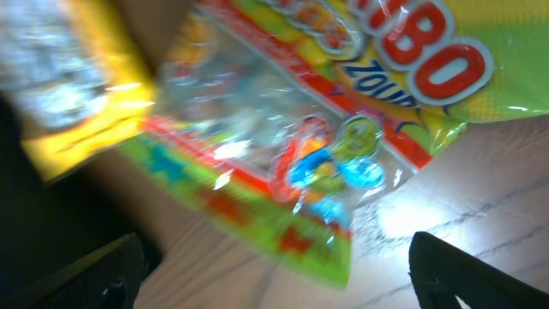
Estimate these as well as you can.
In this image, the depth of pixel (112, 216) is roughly 21cm.
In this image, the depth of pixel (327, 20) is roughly 11cm.
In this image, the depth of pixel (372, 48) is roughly 11cm.
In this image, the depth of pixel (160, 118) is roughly 15cm.
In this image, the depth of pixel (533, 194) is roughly 12cm.
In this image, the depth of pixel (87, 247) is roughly 19cm.
